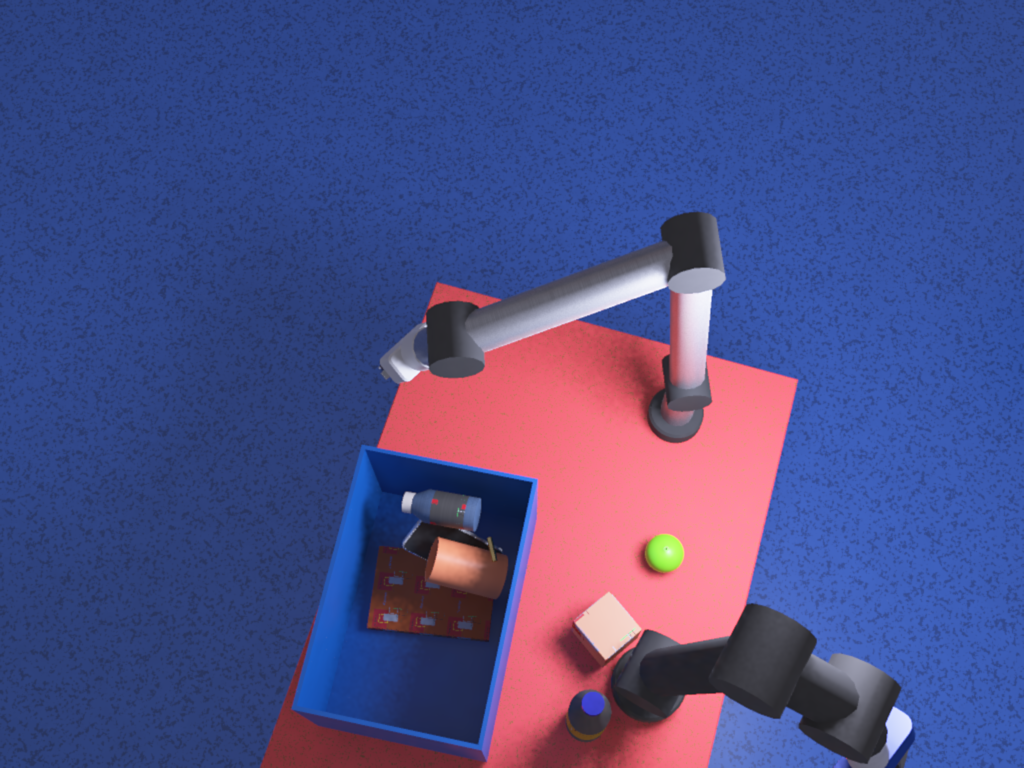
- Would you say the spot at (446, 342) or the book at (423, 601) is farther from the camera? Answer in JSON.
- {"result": "book at (423, 601)"}
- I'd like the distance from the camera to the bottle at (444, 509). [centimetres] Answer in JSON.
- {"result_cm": 172}
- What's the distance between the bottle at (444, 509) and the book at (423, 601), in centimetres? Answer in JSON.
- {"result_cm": 20}
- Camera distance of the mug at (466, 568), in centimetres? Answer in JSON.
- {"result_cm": 173}
